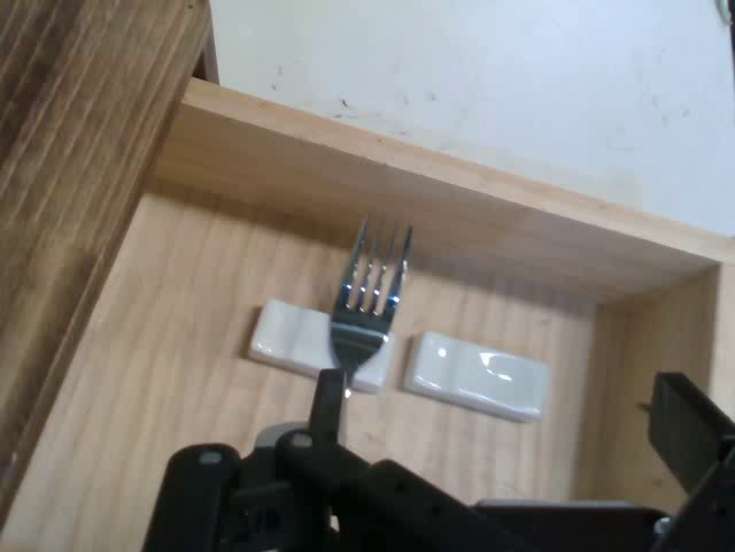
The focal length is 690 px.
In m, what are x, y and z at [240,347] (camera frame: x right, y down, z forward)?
(-0.071, 0.041, 0.387)

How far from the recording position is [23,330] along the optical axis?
10.28 inches

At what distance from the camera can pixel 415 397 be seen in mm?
392

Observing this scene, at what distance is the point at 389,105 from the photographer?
464mm

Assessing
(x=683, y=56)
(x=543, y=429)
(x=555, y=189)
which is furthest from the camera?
(x=683, y=56)

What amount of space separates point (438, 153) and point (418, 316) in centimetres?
10.1

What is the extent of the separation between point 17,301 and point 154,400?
0.412 ft

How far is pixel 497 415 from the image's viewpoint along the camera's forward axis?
1.297 feet

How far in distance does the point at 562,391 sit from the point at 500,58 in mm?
237

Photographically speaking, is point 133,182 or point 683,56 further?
point 683,56

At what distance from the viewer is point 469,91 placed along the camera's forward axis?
0.477 m

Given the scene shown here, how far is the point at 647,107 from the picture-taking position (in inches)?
19.42

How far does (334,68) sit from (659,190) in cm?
23.3

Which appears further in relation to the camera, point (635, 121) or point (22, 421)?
point (635, 121)

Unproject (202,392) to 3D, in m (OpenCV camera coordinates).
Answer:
(-0.089, 0.064, 0.376)

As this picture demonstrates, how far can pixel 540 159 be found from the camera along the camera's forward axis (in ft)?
1.528

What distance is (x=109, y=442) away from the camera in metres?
0.362

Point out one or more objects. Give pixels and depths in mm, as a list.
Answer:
- fork (368, 300): 391 mm
